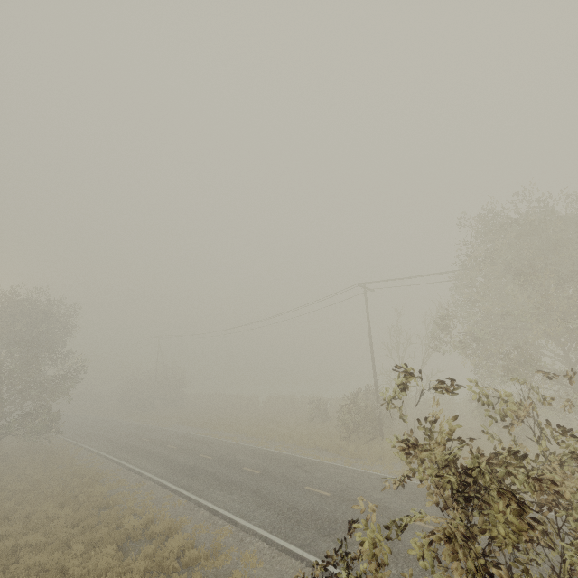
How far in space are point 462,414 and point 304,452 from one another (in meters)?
15.6

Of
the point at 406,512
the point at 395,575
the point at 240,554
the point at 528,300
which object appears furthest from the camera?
the point at 528,300

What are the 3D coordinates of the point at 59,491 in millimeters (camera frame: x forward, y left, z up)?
(15602, 12408, -10945)

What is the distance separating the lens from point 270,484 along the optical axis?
49.2 ft

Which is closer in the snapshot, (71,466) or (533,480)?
(533,480)

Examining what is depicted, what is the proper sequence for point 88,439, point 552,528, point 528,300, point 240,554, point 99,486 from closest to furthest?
1. point 552,528
2. point 240,554
3. point 528,300
4. point 99,486
5. point 88,439

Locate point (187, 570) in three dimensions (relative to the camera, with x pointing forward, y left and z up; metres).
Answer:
(9.60, 3.38, -9.35)

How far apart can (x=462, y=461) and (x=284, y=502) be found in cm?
1034

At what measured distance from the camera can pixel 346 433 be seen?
22938 mm

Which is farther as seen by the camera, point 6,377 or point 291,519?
point 6,377

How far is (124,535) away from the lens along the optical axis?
11773 millimetres

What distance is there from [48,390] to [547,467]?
34308 mm

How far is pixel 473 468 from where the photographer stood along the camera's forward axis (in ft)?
11.4

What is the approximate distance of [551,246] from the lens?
14.5 m

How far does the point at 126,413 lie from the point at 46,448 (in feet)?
68.6

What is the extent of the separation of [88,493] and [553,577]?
2018 centimetres

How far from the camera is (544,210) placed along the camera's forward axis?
1409cm

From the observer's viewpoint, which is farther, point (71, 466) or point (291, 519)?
point (71, 466)

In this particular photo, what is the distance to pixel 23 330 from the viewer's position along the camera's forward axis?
971 inches

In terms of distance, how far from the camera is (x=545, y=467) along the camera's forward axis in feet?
15.4
